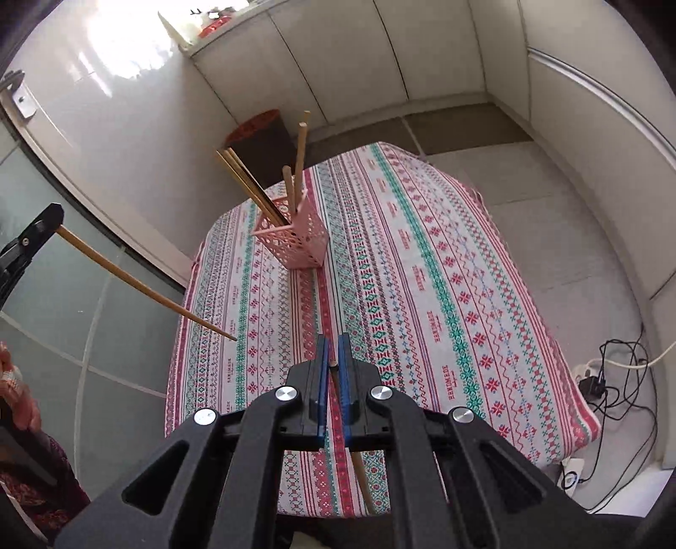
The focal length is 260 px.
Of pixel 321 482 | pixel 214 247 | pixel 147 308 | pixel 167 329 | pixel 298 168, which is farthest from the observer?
pixel 214 247

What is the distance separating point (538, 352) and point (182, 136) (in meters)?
1.09

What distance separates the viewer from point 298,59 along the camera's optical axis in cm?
78.7

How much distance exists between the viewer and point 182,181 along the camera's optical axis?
0.71 meters

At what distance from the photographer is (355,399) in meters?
0.08

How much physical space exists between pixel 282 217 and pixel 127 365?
40.8 centimetres

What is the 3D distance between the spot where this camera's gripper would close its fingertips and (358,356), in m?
0.20

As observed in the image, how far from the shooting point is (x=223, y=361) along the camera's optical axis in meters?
0.39

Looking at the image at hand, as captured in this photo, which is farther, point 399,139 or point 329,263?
point 399,139

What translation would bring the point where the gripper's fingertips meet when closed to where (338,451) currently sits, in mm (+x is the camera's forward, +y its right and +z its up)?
(125, 4, -163)

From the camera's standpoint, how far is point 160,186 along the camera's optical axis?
0.62 metres

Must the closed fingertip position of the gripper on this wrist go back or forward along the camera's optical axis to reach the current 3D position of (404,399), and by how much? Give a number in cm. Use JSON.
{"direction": "back", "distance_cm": 5.5}

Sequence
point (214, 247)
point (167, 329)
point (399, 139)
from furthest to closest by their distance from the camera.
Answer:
point (399, 139)
point (214, 247)
point (167, 329)

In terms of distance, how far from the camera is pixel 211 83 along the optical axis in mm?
833

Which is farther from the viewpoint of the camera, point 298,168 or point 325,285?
point 325,285

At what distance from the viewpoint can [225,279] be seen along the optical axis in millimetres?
488

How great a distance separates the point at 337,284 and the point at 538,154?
3.024 feet

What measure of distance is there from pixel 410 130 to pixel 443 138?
0.554ft

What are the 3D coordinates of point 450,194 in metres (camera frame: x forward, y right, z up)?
(0.383, 0.192, 0.140)

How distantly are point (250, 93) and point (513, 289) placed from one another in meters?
1.22

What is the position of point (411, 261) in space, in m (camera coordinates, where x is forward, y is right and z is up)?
(0.350, 0.108, 0.025)

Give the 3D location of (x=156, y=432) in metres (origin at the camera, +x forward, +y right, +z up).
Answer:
(0.364, -0.353, -0.307)

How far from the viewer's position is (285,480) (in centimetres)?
25.2

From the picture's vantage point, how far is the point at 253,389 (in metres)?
0.34

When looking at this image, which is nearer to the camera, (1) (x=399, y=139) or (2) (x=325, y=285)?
(2) (x=325, y=285)

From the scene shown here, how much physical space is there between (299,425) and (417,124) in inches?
48.33

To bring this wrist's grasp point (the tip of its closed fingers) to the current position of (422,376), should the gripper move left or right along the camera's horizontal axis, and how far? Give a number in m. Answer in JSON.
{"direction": "right", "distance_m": 0.099}
